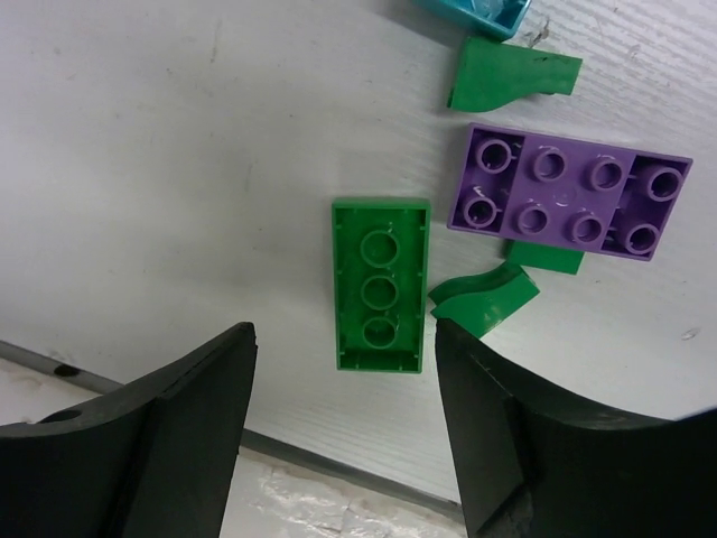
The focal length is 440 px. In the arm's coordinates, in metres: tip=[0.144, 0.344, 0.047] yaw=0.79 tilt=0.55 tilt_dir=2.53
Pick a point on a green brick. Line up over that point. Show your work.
Green brick: pixel (379, 232)
Spot straight below the gripper: (350, 313)
Gap right in the image ≈ 0.011 m
Gap up in the image ≈ 0.032 m
Image right, in the arm's axes = (cos(yaw), sin(yaw)) = (cos(0.79), sin(0.79)) = (0.704, 0.710)
Image up, in the arm's axes = (-sin(yaw), cos(yaw)) = (-0.710, 0.704)
Move = gap right × image right + gap up × image up = 0.011 × (0.704, 0.710) + 0.032 × (-0.710, 0.704) = (-0.015, 0.030) m
Goal = tip + move = (0.144, 0.344) + (-0.015, 0.030) = (0.129, 0.374) m
Length of the move = √((-0.015)² + 0.030²) = 0.034 m
Lined up before the move (within 0.02 m)? 0.034 ≥ 0.02, so no
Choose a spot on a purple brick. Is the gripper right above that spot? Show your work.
Purple brick: pixel (543, 189)
Spot straight below the gripper: (350, 313)
Gap right in the image ≈ 0.059 m
Gap up in the image ≈ 0.047 m
Image right, in the arm's axes = (cos(yaw), sin(yaw)) = (cos(0.79), sin(0.79)) = (0.704, 0.710)
Image up, in the arm's axes = (-sin(yaw), cos(yaw)) = (-0.710, 0.704)
Move = gap right × image right + gap up × image up = 0.059 × (0.704, 0.710) + 0.047 × (-0.710, 0.704) = (0.008, 0.075) m
Goal = tip + move = (0.144, 0.344) + (0.008, 0.075) = (0.152, 0.419) m
Length of the move = √(0.008² + 0.075²) = 0.075 m
Lined up (within 0.02 m)? 0.075 ≥ 0.02, so no
